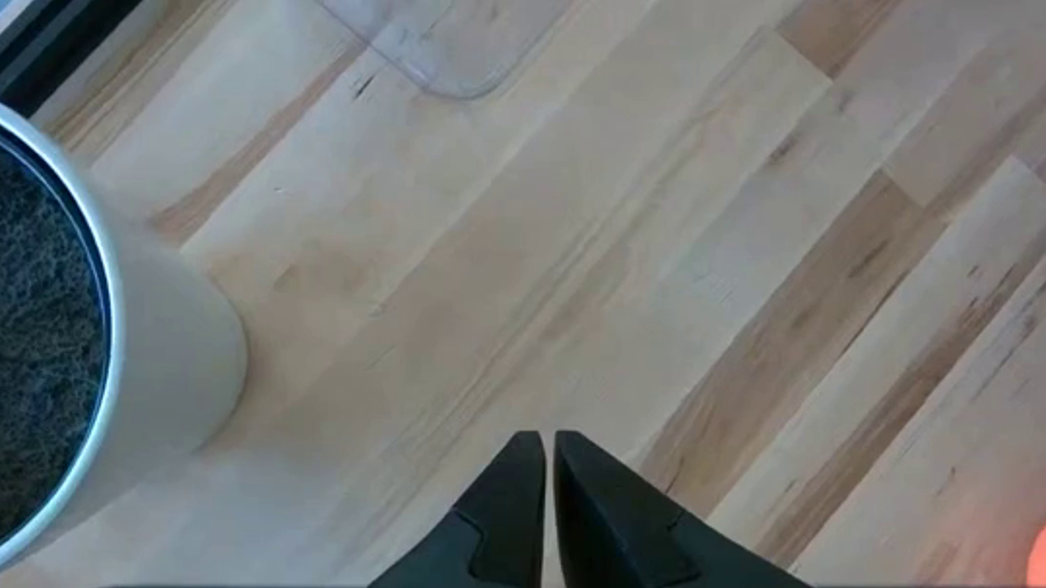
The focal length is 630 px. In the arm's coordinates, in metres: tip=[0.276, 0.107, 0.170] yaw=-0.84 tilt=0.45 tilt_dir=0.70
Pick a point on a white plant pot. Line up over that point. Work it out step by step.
White plant pot: at (6, 367)
Spot straight below the gripper: (513, 436)
Offset right in the image ≈ -0.144 m
Offset up in the image ≈ 0.022 m
Image right, in the arm's axes = (cos(yaw), sin(yaw)) = (cos(-0.84), sin(-0.84)) = (0.667, -0.745)
Image up, in the arm's axes = (-sin(yaw), cos(yaw)) = (0.745, 0.667)
Move = offset right · image right + offset up · image up = -0.144 · (0.667, -0.745) + 0.022 · (0.745, 0.667) = (-0.080, 0.122) m
Goal = tip + move = (0.276, 0.107) + (-0.080, 0.122) = (0.196, 0.229) m
Distance to move = √((-0.080)² + 0.122²) = 0.146 m
Lined up before the move (within 0.02 m)? 0.146 ≥ 0.02, so no
